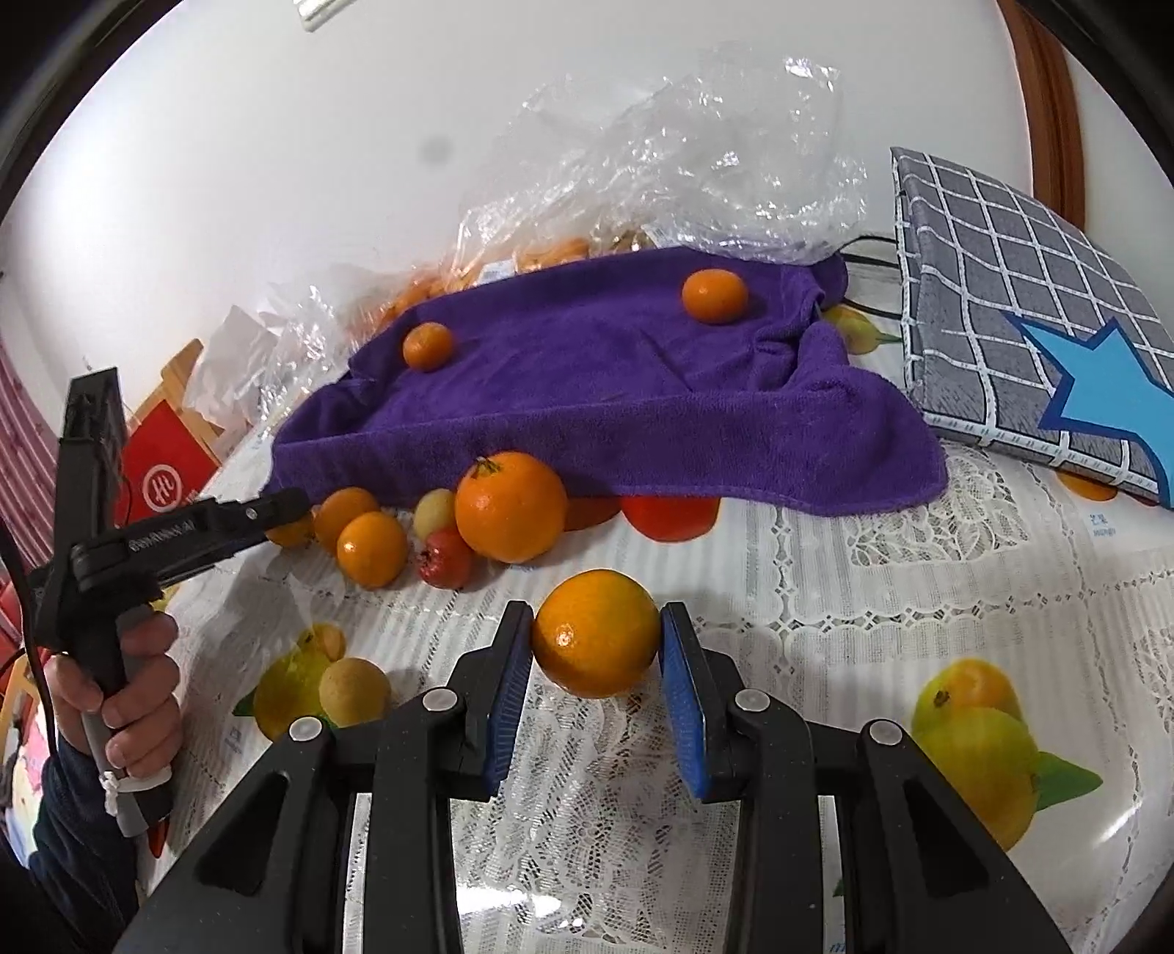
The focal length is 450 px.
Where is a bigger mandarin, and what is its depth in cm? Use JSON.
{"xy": [596, 630], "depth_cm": 10.2}
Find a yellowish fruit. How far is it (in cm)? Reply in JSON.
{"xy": [352, 690], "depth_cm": 12.7}
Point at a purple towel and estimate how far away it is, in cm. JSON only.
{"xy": [585, 365], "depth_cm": 25.8}
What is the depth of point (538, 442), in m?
0.18
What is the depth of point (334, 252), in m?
0.52
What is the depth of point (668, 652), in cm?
10.5
